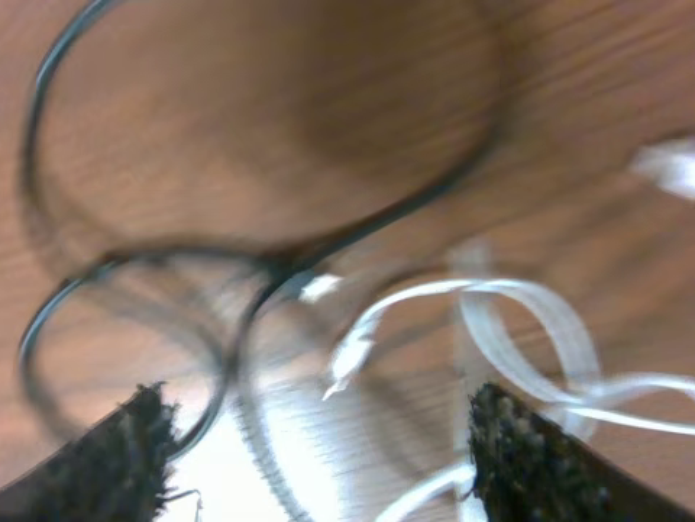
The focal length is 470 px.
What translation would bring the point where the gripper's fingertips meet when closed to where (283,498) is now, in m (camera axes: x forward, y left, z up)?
(0.102, 0.020, -0.066)

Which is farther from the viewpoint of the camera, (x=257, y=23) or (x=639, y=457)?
(x=639, y=457)

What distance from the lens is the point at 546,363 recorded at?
0.20m

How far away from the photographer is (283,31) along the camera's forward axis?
182mm

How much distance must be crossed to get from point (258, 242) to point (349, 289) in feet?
0.14

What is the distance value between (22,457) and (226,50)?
191 millimetres

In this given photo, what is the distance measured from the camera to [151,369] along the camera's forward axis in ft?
0.62

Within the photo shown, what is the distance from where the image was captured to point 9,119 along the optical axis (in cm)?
17.8

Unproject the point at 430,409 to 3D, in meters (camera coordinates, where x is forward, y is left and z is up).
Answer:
(0.198, -0.034, -0.061)

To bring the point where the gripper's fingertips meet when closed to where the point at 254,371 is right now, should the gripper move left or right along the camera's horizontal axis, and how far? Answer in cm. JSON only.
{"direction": "left", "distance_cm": 3.1}

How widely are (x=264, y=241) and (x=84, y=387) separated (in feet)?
0.32

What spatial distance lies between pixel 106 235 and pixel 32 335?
0.175ft

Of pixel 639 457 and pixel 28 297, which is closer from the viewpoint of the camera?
pixel 28 297

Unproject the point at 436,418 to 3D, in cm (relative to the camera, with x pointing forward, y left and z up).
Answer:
(19.8, -3.6, -6.5)

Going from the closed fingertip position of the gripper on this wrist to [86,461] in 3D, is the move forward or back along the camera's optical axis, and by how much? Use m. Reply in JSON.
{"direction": "back", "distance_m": 0.027}

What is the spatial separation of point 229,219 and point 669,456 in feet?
0.68

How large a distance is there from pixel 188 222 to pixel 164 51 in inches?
2.69

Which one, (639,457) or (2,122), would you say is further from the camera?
(639,457)

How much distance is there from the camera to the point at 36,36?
0.579 ft

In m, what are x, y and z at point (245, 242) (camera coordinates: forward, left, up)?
(0.187, 0.042, 0.007)

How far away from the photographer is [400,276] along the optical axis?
192 mm

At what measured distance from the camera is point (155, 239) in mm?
185

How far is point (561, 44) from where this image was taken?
0.19 m

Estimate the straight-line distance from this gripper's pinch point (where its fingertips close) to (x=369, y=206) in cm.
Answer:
11.1

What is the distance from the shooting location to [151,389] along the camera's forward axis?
0.19 metres
